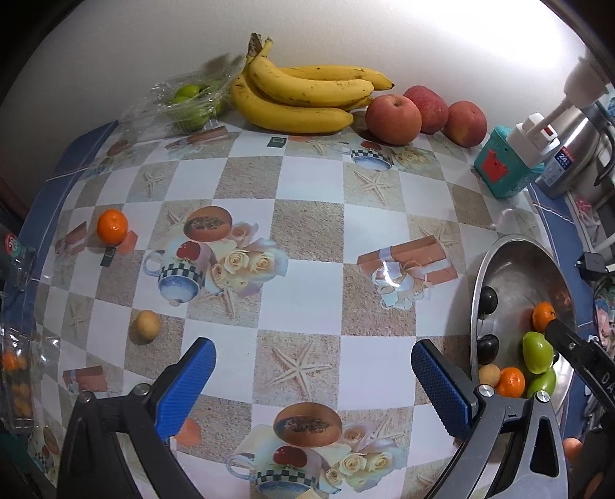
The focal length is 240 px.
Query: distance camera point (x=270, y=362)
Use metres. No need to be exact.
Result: Looks like 0.17 metres.
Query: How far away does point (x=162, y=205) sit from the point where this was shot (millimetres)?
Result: Looks like 219 millimetres.
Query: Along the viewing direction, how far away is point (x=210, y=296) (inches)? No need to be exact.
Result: 7 inches or so.
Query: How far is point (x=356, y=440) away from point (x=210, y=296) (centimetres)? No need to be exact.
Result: Close to 17 centimetres.
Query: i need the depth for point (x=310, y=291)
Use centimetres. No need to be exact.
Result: Roughly 19 centimetres from the viewpoint.
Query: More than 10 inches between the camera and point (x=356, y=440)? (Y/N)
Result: N.
